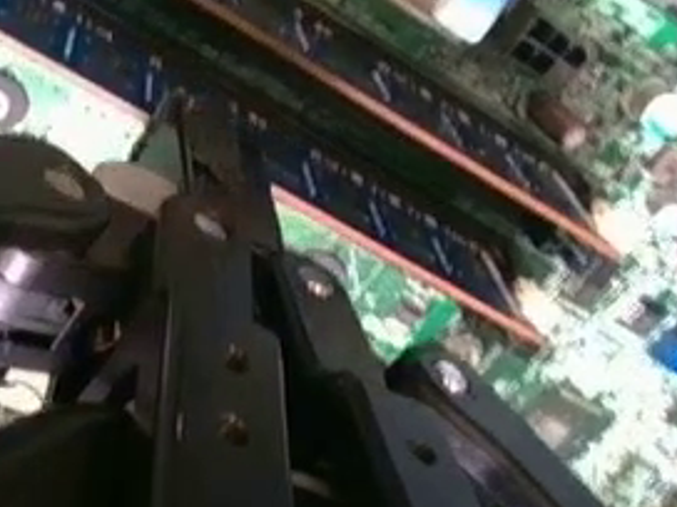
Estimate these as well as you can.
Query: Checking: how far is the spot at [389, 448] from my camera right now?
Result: Roughly 9.1 centimetres
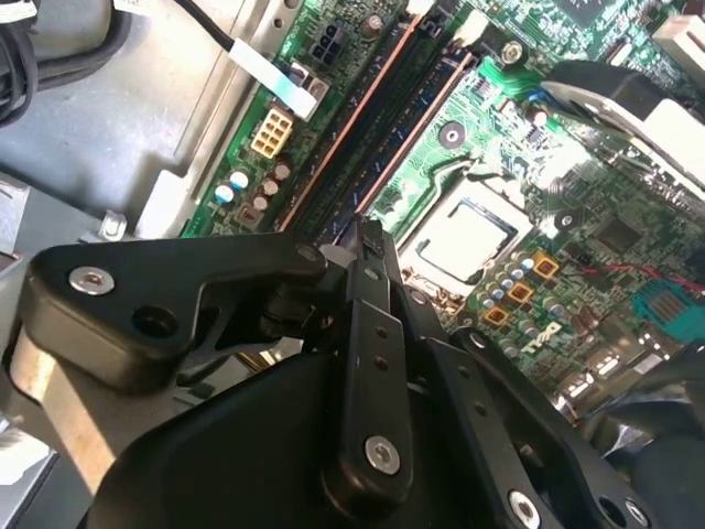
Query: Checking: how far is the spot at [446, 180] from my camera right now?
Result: Roughly 20.2 centimetres
